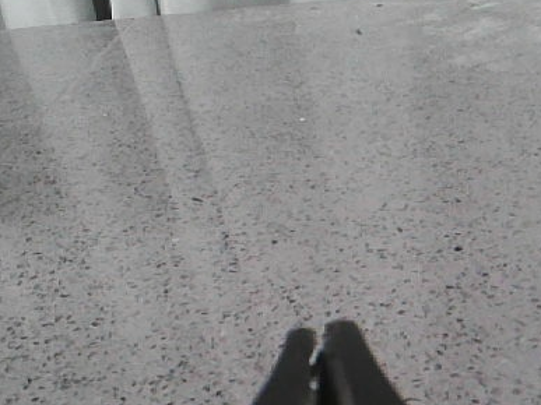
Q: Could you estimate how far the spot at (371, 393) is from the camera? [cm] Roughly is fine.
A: 9 cm
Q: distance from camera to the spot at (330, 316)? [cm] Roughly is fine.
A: 25 cm
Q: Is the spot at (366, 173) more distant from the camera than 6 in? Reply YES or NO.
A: YES
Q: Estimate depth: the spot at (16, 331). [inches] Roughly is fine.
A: 11 in
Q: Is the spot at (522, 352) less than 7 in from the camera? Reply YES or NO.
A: NO
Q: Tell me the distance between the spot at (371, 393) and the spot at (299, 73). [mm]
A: 421 mm
